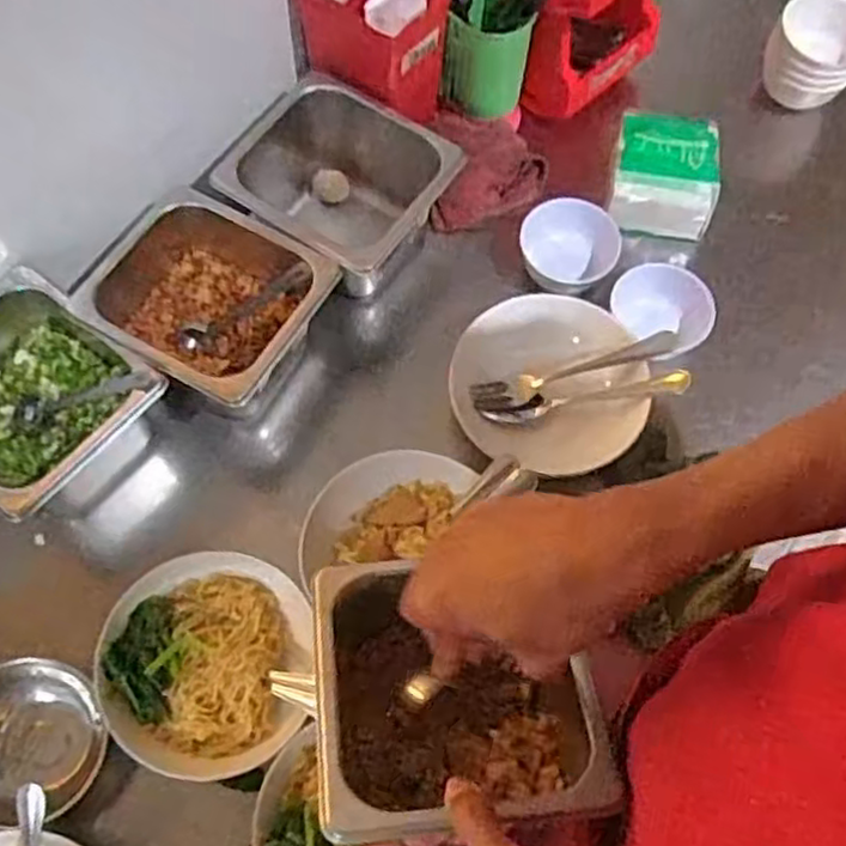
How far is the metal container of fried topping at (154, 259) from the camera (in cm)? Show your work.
Opposite edges: (117, 238), (294, 349)
True span ~ 18.2 cm
Apparent span = sqrt((294 - 117)**2 + (349 - 238)**2) = 209 px
Focal length ~ 830 px
Depth = focal length * true span / apparent span = 830 * 18.2 / 209 = 72.3 cm
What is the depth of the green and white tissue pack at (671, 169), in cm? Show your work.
Opposite edges: (664, 114), (664, 239)
True span ~ 12.2 cm
Apparent span = 239 - 114 = 125 px
Depth = focal length * true span / apparent span = 830 * 12.2 / 125 = 81.0 cm
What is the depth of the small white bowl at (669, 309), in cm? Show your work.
Opposite edges: (609, 309), (716, 309)
True span ~ 10.0 cm
Apparent span = 716 - 609 = 107 px
Depth = focal length * true span / apparent span = 830 * 10.0 / 107 = 77.6 cm
